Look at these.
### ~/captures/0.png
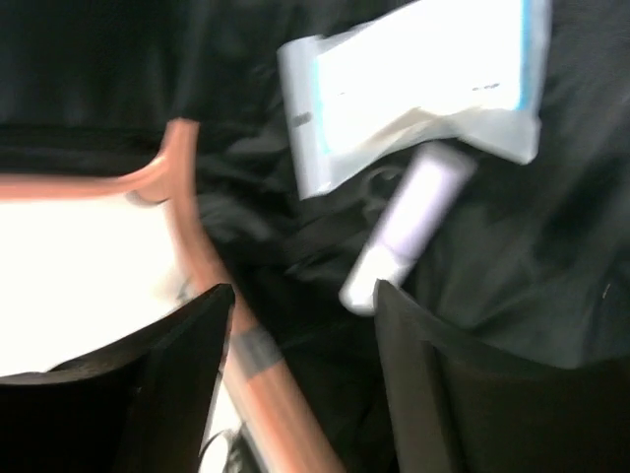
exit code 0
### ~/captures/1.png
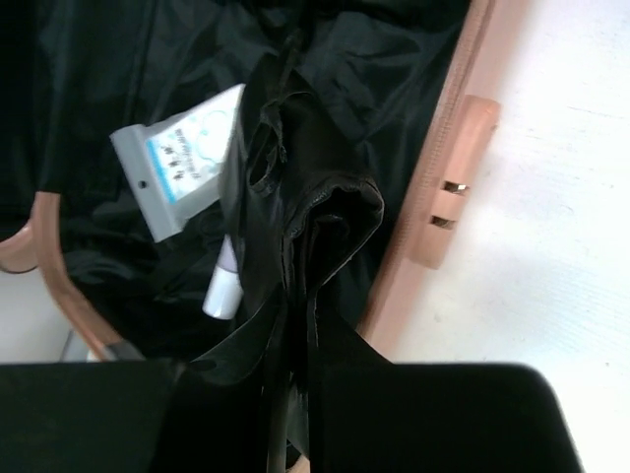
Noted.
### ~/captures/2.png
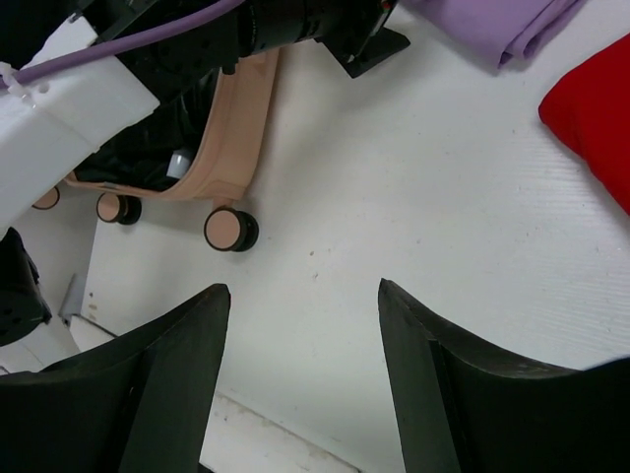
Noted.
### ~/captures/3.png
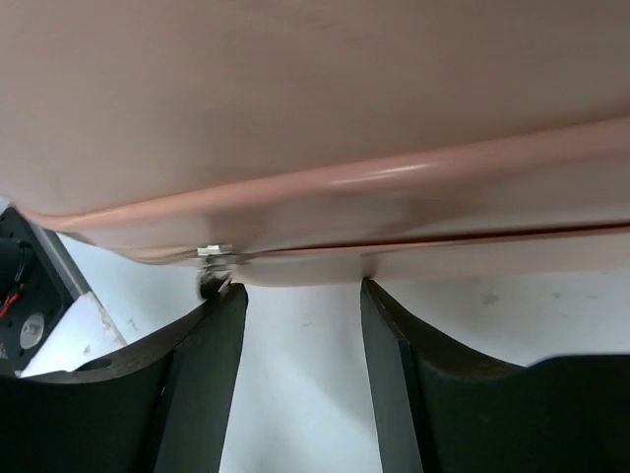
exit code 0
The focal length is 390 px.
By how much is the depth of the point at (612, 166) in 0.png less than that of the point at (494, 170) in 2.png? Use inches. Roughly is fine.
7

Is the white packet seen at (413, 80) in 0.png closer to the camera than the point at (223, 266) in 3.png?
nope

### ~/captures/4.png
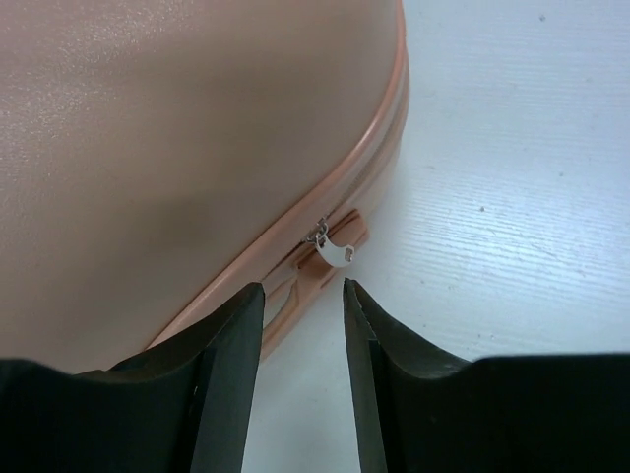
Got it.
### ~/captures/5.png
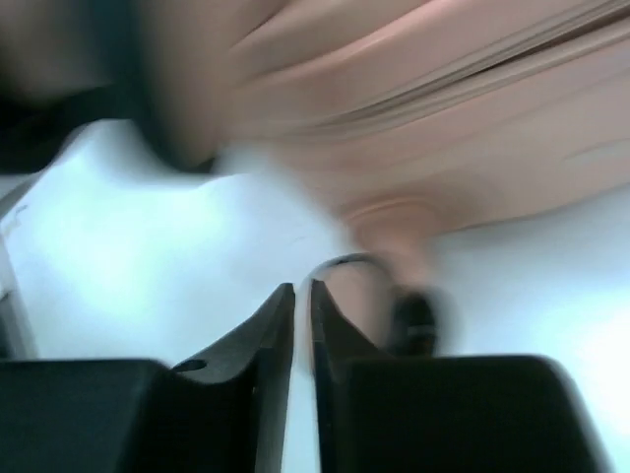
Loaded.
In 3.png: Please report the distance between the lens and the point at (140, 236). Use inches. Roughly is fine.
4

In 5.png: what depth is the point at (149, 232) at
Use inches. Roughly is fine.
14

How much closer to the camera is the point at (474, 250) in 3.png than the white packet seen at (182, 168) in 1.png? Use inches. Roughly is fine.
9

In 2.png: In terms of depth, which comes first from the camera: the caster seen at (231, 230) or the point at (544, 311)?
point at (544, 311)

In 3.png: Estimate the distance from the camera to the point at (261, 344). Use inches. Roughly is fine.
9

